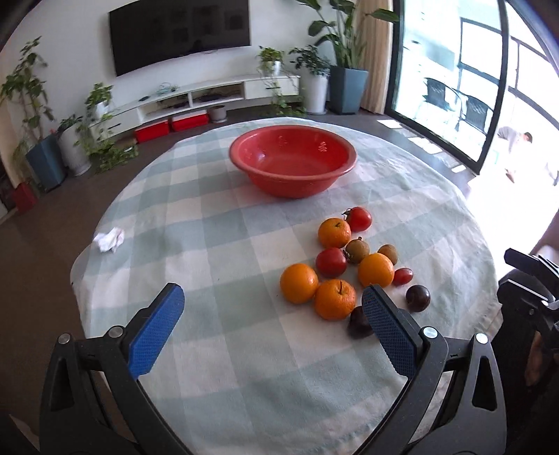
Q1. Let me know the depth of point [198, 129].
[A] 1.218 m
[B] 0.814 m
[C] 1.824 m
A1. [C]

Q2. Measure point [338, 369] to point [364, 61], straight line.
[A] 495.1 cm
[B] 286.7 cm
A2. [B]

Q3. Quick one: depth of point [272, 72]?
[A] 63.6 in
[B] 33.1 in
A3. [A]

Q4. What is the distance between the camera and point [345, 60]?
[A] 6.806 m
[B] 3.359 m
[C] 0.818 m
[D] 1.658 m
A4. [D]

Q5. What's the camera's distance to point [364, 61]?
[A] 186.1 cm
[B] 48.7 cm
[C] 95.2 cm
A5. [A]

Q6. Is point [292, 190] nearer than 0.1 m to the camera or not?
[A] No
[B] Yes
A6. [A]

